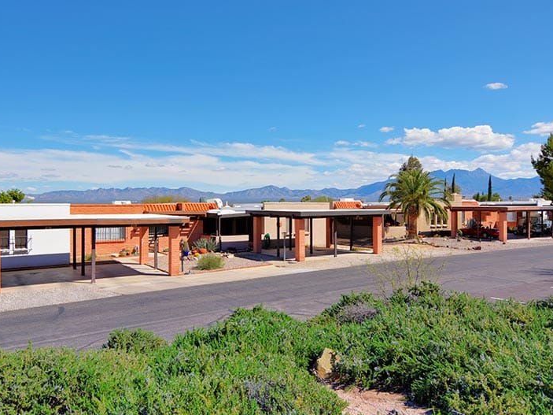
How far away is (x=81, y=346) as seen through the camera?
997 centimetres

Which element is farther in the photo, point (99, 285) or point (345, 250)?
point (345, 250)

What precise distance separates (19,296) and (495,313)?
1495 centimetres

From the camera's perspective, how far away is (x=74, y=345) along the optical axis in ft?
33.0

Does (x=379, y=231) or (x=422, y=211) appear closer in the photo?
(x=379, y=231)

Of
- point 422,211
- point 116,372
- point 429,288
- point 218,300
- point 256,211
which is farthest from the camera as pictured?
point 422,211

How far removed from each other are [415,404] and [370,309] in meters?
3.36

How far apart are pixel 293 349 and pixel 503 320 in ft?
11.5

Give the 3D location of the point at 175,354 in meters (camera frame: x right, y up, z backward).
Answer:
(-1.40, -2.04, -6.36)

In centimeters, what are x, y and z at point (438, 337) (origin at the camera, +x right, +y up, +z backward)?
(228, -183, -647)

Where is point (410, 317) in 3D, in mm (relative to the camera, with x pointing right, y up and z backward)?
(2271, -1871, -7806)

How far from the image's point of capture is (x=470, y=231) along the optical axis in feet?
131

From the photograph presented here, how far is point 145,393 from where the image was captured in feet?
14.9

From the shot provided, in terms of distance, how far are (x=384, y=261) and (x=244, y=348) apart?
18784 millimetres

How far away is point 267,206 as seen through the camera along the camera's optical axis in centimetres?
3247

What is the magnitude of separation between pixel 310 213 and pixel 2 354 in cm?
1893

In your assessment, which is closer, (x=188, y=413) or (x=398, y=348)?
(x=188, y=413)

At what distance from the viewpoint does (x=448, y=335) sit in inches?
252

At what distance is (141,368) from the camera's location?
5816 mm

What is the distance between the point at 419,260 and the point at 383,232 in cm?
2793

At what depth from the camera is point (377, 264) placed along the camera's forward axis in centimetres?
2328

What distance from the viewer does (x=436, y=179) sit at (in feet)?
122

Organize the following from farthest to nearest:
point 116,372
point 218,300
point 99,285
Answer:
point 99,285, point 218,300, point 116,372
